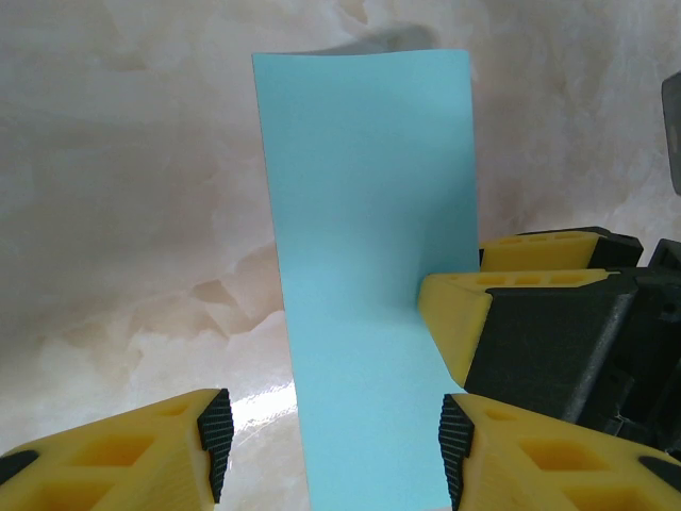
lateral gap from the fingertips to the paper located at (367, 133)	Right 1.1 centimetres.
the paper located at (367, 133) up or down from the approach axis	Up.
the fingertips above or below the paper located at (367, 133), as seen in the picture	Below.
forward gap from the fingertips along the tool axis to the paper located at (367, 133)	9.5 centimetres.
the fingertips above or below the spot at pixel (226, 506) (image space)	Above.
